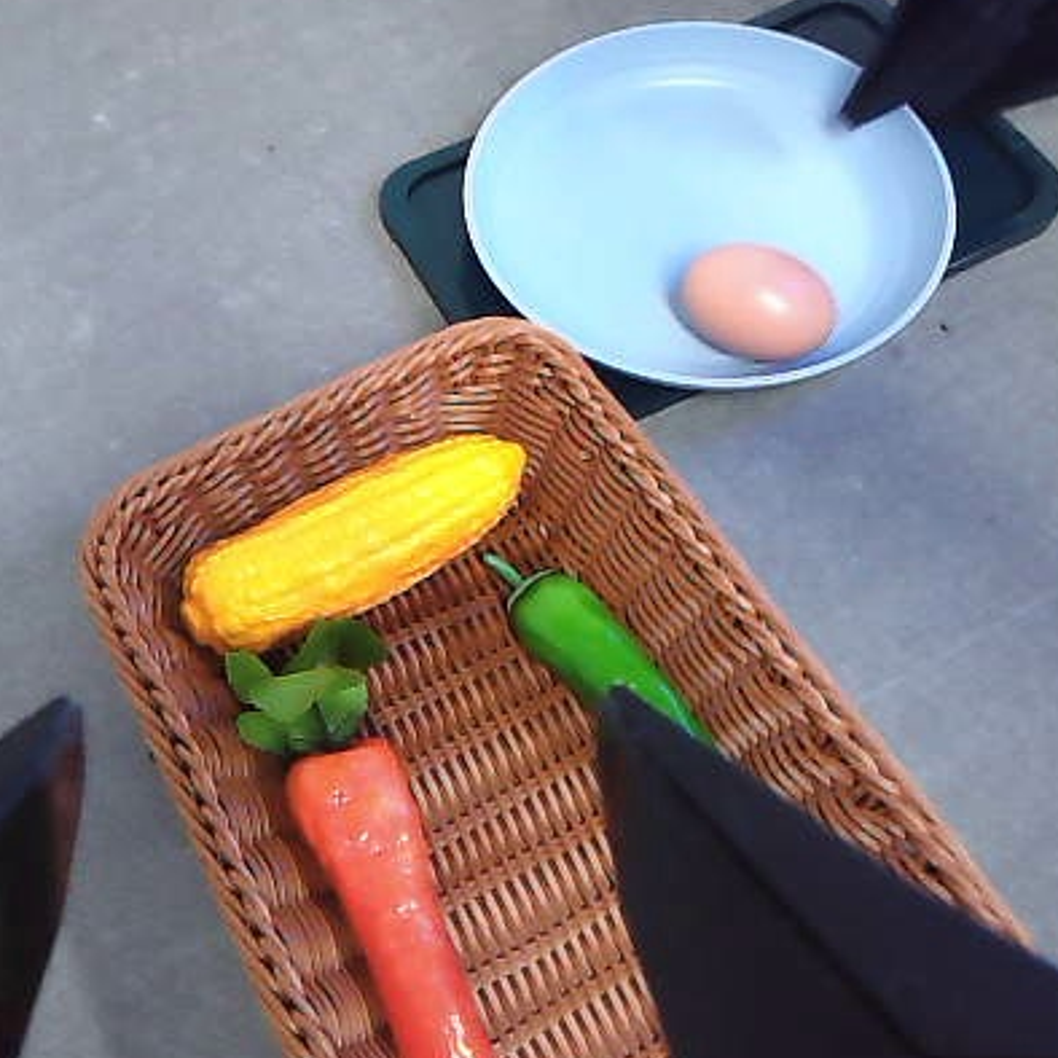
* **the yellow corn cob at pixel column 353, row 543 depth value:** 16.9 inches
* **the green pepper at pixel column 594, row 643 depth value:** 16.5 inches
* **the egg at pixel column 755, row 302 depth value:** 19.1 inches
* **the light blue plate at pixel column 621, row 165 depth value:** 22.7 inches
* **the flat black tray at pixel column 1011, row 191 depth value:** 21.8 inches
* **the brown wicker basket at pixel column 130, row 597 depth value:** 16.7 inches
